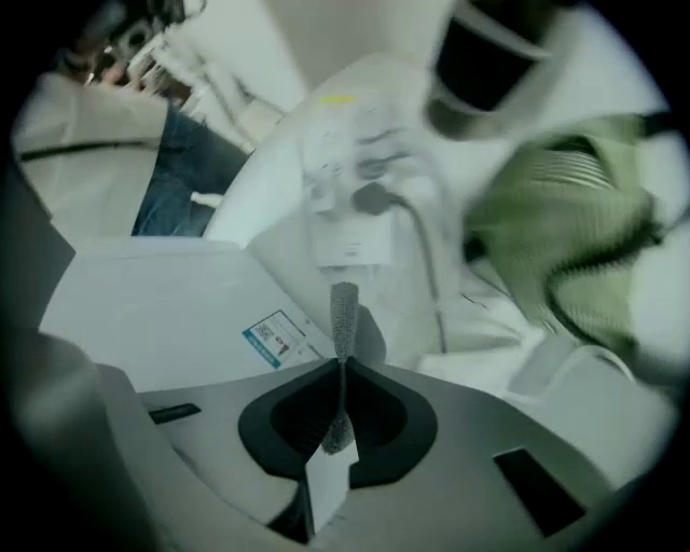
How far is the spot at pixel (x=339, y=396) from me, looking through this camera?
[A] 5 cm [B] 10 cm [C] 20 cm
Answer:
[B]
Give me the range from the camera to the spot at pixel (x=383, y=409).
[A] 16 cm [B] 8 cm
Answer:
[B]
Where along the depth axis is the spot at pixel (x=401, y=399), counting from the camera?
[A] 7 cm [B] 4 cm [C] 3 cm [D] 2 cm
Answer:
[A]
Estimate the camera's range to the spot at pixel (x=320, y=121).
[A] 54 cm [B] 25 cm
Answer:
[B]
